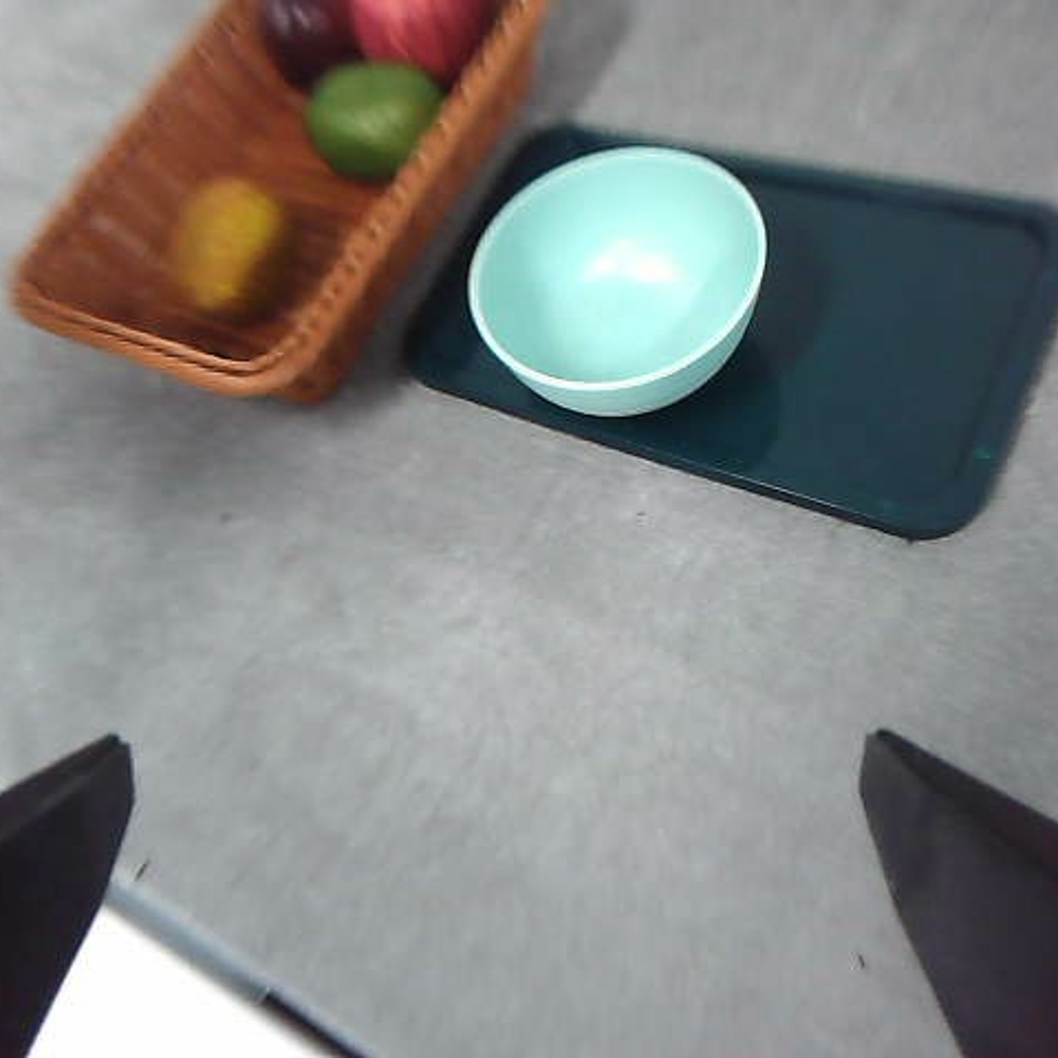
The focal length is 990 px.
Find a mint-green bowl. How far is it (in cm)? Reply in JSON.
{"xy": [618, 270], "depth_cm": 45.0}
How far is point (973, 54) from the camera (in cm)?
46.9
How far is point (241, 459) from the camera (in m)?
0.48
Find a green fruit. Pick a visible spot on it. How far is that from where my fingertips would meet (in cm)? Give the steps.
Where the fingertips would meet: at (504, 765), depth ≈ 12.3 cm
Green fruit: at (373, 109), depth ≈ 48.2 cm
Forward = object depth - fingertip depth = 48.2 - 12.3 = 35.9 cm
Right of the fingertips ≈ -6.0 cm
Down from the fingertips ≈ -23.1 cm
Distance = √(forward² + right² + down²) = √(35.9² + (-6.0)² + (-23.1)²) = 43.1 cm
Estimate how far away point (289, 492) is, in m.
0.47
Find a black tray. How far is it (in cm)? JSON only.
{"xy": [867, 397], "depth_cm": 40.4}
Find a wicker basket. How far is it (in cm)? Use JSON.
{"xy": [221, 115], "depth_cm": 54.7}
